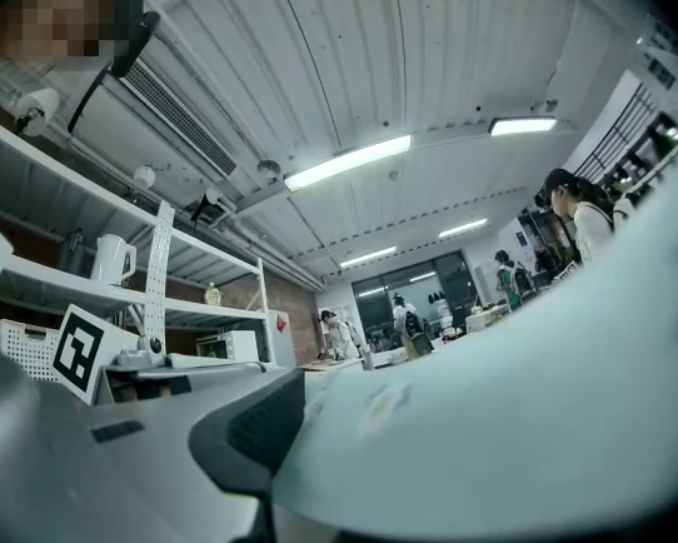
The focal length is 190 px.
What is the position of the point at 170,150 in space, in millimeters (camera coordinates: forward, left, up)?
(941, 1224, 918)

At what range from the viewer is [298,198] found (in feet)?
7.77

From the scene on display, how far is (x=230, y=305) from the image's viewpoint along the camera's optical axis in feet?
6.72

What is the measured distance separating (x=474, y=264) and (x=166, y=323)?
5896 mm

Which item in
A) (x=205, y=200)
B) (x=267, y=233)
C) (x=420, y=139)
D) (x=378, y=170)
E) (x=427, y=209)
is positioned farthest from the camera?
(x=427, y=209)

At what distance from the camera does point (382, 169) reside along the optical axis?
2.23 m

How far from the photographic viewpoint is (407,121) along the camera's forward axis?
5.328 feet

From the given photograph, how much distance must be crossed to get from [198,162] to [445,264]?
17.236 ft

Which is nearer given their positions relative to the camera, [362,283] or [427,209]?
[427,209]

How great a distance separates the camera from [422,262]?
456.3cm

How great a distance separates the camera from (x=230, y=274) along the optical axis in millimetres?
1570

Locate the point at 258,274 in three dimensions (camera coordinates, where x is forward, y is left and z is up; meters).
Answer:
(1.651, 0.751, -0.027)

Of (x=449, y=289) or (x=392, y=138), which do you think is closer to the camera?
(x=392, y=138)

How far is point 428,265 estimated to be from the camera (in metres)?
4.53

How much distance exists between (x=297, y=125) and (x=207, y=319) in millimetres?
1846

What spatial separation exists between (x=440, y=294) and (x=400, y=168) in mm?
3377

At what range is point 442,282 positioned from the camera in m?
4.52
